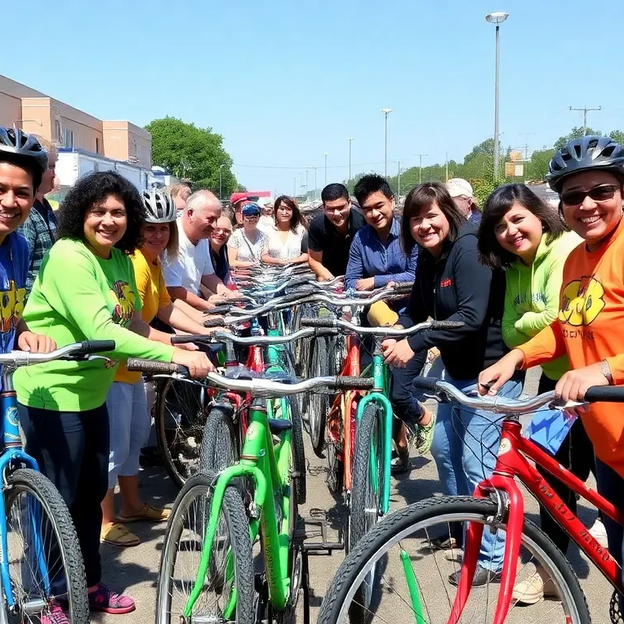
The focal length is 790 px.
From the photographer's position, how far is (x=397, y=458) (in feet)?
20.6

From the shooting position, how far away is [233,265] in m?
10.0

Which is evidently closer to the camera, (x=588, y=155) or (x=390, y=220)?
(x=588, y=155)

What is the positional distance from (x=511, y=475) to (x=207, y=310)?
317cm

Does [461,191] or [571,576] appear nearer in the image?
[571,576]

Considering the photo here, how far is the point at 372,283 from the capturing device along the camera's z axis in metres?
6.16

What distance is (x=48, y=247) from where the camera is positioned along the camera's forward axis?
494cm

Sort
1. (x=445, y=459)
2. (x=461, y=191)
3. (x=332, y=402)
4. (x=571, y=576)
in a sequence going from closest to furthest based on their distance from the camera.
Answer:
(x=571, y=576)
(x=445, y=459)
(x=332, y=402)
(x=461, y=191)

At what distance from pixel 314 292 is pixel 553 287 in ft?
6.23

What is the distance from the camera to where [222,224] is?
255 inches

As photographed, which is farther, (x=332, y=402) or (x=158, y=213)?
(x=332, y=402)

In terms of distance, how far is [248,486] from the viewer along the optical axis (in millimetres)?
2792

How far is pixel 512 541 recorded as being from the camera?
8.21 ft

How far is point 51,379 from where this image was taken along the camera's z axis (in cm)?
342

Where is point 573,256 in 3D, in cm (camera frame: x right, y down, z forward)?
(95, -20, 290)

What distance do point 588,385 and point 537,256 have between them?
1.63 meters

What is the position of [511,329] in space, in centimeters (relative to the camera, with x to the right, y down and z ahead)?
(102, 9, 405)

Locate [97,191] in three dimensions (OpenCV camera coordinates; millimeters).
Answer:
(-957, -538, 3525)

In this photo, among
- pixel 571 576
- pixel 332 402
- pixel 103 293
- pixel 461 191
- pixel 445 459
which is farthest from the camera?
pixel 461 191

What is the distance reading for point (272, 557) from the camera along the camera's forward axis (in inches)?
115

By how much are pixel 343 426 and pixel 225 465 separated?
4.61 ft

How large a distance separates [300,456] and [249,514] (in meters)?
1.81

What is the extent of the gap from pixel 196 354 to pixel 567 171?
4.70ft
